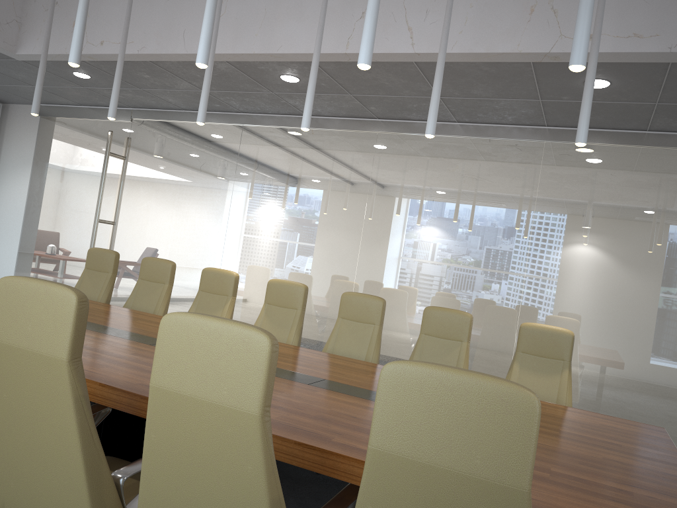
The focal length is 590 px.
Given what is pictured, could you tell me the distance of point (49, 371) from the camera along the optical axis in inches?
84.3

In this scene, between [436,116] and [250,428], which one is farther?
[436,116]

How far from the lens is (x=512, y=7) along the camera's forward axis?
183 inches

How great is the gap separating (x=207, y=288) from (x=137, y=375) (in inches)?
117

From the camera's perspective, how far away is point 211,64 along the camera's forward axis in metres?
4.95

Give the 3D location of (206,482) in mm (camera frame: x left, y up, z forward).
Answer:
(430, -744, 1910)

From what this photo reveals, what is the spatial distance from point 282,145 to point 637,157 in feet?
14.0

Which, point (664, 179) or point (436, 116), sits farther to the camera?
point (664, 179)

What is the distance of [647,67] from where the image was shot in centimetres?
452

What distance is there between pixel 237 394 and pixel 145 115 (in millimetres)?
7873

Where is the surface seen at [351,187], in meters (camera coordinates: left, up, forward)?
(-0.16, 0.84, 7.43)

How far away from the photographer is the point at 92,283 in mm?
6598

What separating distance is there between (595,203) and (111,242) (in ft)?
22.1

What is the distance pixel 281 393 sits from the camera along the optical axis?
318cm

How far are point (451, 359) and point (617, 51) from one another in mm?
2700

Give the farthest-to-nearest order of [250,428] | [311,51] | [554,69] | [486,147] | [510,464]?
[486,147], [311,51], [554,69], [250,428], [510,464]

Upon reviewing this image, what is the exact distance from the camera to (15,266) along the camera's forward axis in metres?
9.68

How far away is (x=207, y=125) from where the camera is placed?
837 centimetres

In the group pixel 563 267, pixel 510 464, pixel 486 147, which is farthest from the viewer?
pixel 486 147

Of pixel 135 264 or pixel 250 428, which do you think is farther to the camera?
pixel 135 264

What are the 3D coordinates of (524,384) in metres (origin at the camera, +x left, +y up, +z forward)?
(-1.51, -1.06, 4.75)

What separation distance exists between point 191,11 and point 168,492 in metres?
5.16

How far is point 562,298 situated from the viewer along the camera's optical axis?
6.35 meters
